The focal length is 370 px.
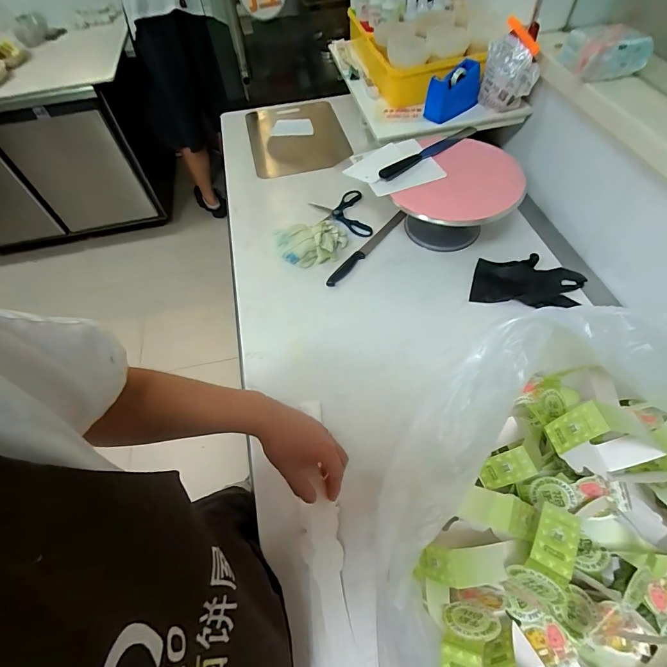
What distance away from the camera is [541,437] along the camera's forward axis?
541mm

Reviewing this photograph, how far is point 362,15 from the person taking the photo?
1.058 metres

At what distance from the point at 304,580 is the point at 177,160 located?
230.5 cm

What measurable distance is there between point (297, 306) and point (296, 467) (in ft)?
1.309

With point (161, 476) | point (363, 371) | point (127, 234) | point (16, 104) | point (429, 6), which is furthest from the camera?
point (127, 234)

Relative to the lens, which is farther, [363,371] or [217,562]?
[363,371]

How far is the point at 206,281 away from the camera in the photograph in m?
1.831

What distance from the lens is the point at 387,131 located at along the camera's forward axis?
96.0 cm

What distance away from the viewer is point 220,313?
5.979 ft

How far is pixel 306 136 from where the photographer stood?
1.191 meters

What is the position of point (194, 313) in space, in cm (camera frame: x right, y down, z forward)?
(-69.1, -10.0, 184.2)

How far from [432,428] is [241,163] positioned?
98.2 cm

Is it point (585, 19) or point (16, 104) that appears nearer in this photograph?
point (585, 19)

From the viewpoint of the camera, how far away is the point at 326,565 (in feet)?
1.711

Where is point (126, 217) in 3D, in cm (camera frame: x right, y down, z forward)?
(-117.6, -66.0, 209.9)

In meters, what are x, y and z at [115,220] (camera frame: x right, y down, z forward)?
(-1.238, -0.638, 2.099)

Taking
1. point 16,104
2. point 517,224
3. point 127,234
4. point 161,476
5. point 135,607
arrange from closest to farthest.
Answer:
point 135,607
point 161,476
point 517,224
point 16,104
point 127,234

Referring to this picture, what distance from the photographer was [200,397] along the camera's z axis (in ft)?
1.431

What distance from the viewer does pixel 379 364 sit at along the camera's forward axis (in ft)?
2.390

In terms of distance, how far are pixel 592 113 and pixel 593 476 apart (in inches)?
28.81

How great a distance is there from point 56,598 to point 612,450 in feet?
1.856

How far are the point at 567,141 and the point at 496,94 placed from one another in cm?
19.2

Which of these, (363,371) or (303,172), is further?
(303,172)
